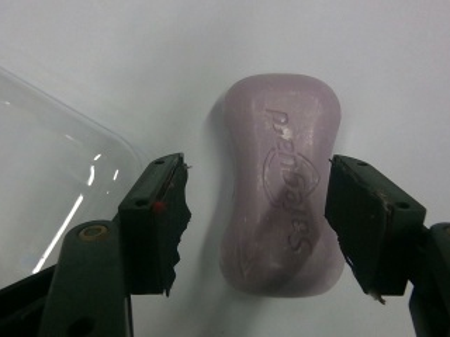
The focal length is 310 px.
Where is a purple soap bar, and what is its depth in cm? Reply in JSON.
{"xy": [281, 256], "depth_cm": 11.3}
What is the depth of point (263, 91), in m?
0.12
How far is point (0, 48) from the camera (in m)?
0.16
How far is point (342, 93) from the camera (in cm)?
15.4
